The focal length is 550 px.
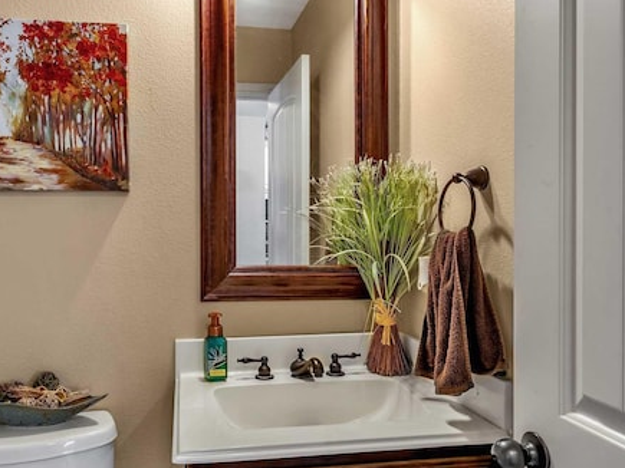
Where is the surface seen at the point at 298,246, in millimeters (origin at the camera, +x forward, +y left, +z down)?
(1663, 46, 37)

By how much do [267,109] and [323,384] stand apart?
0.81m

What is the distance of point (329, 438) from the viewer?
3.55 feet

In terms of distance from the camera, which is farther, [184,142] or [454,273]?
[184,142]

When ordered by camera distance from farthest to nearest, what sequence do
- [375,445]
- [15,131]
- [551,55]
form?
[15,131], [375,445], [551,55]

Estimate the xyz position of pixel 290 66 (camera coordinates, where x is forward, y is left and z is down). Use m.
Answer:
(1.64, 0.07, -0.50)

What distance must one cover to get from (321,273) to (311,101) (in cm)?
52

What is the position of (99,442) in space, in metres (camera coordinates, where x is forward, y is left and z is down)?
(1.37, 0.55, 0.54)

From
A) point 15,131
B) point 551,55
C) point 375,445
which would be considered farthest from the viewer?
point 15,131

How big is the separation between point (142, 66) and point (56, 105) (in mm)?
271

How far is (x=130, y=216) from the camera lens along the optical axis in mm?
1557

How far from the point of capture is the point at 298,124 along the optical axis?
164 centimetres

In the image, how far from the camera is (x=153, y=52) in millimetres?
1575

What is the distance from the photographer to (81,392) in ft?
4.87

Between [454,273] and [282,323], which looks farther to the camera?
[282,323]

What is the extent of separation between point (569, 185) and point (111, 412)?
136 cm

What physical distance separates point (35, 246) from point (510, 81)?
1289mm

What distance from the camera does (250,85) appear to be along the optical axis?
162 centimetres

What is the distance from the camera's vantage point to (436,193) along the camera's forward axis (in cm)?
150

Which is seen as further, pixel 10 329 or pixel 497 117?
pixel 10 329

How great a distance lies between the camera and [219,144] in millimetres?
1595

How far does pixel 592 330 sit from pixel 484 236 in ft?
1.97

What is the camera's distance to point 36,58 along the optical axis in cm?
149
